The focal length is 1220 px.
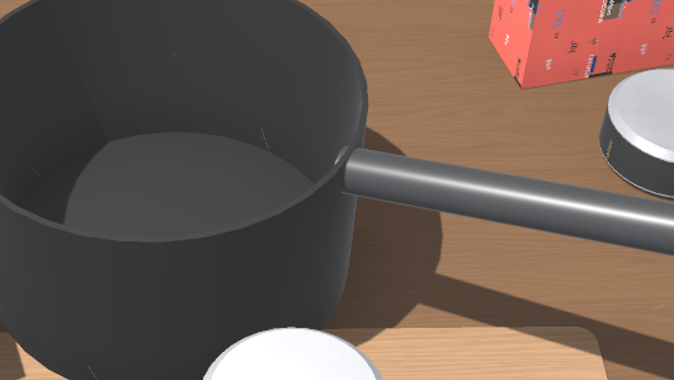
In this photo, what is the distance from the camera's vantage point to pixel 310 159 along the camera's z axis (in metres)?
0.70

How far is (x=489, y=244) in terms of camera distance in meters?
0.69

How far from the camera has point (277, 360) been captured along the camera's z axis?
48.0cm

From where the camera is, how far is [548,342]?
2.081 feet

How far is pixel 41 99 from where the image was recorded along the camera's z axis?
667mm

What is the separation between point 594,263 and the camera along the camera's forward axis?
26.75 inches

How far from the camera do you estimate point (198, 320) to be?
0.56m

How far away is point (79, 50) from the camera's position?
66.8 centimetres
